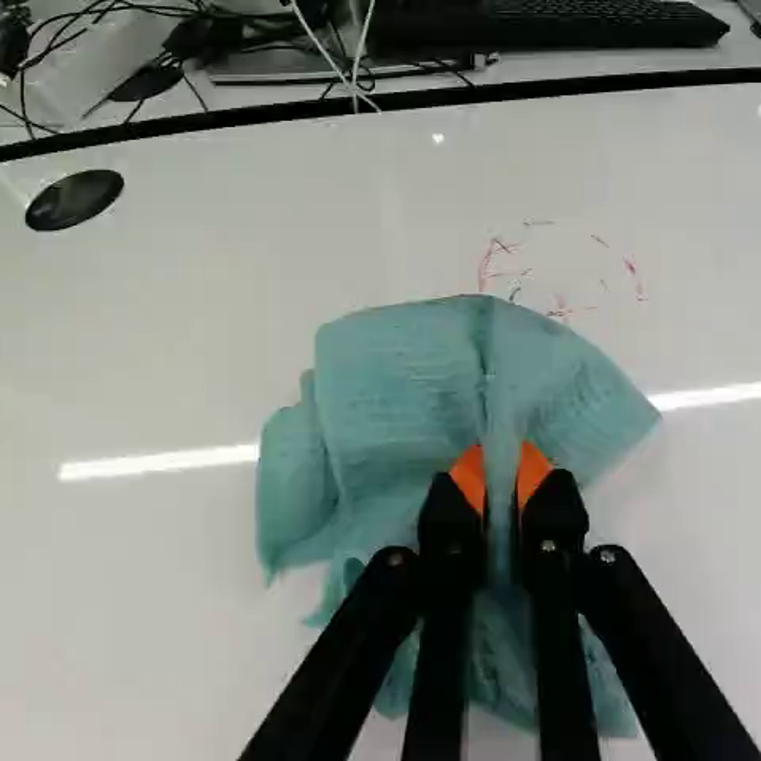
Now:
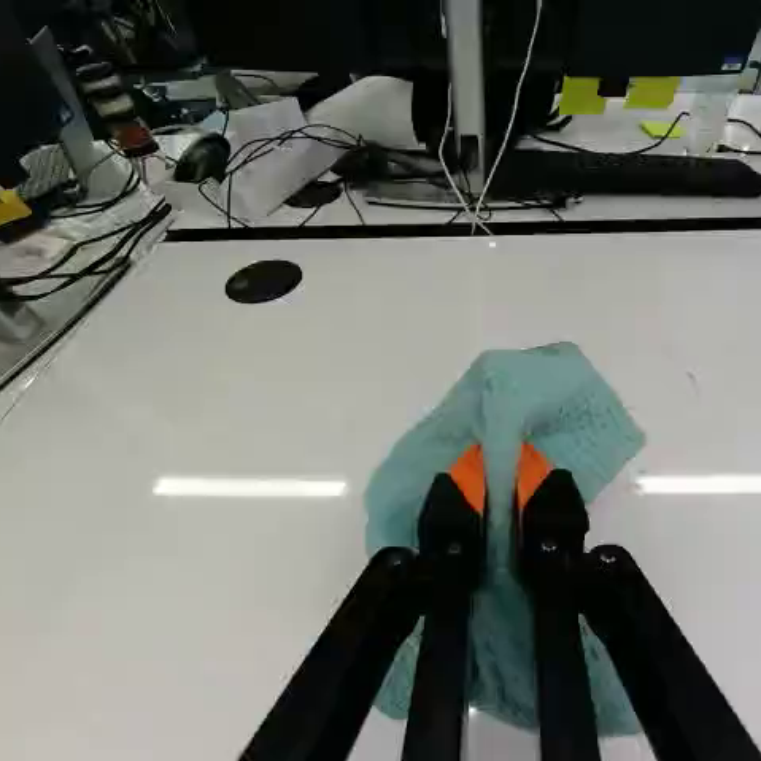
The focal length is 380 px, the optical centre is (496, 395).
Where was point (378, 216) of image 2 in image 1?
[227, 99]
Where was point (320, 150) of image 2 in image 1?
[149, 22]
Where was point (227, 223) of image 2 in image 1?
[29, 133]
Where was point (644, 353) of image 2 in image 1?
[574, 245]
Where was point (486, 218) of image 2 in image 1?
[370, 88]
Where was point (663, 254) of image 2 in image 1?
[599, 121]
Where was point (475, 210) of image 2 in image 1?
[353, 79]
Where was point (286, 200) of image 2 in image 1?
[110, 95]
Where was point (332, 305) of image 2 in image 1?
[161, 221]
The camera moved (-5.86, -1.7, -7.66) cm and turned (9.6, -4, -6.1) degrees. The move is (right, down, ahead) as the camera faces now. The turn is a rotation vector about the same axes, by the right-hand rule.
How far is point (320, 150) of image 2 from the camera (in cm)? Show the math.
In image 1: (149, 22)
Lens distortion: too large to triangulate
Estimated depth ≈ 59.6 cm
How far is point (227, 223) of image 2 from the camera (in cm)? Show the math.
In image 1: (29, 133)
Lens distortion: too large to triangulate
Estimated depth ≈ 52.2 cm
